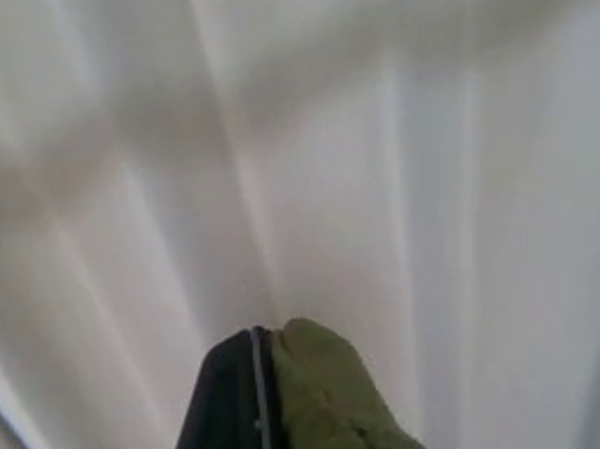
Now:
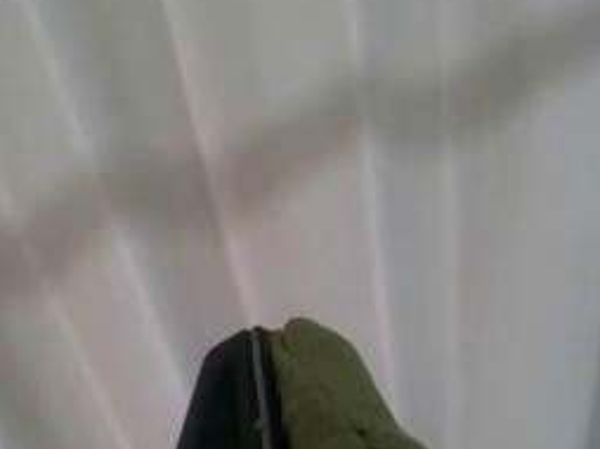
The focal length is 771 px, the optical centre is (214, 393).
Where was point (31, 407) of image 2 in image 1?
[42, 342]
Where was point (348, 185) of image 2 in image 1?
[365, 111]
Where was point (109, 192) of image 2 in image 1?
[116, 125]
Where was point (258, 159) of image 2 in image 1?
[271, 85]
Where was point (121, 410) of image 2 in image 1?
[132, 342]
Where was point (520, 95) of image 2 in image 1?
[551, 10]
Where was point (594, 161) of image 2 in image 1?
out of view
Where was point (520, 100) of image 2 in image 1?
[551, 16]
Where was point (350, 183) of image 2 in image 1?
[367, 109]
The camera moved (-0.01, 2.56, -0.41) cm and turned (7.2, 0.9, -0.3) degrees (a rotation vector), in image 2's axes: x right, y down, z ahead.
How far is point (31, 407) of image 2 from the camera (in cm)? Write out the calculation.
Match in image 1: (42, 342)
Lens distortion: small
Without the rotation = (42, 342) rotated by (-7.2, -0.9, 0.3) degrees = (29, 438)
Disparity in y = 438 - 407 = 31 px
Pixels from centre = 438 - 393 = 45 px
Depth = (focal length * move down - pixels from centre * move ahead) / disparity = (771 * 2.56 - 45 * (-0.41)) / 31 = (1973.76 - (-18.45)) / 31 = 1992.21 / 31 = 64.3 cm
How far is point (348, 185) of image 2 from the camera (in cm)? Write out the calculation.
Match in image 1: (365, 111)
Lens distortion: small
Without the rotation = (365, 111) rotated by (-7.2, -0.9, 0.3) degrees = (348, 218)
Disparity in y = 218 - 185 = 33 px
Pixels from centre = 218 - 393 = -175 px
Depth = (focal length * move down - pixels from centre * move ahead) / disparity = (771 * 2.56 - (-175) * (-0.41)) / 33 = (1973.76 - 71.75) / 33 = 1902.01 / 33 = 57.6 cm
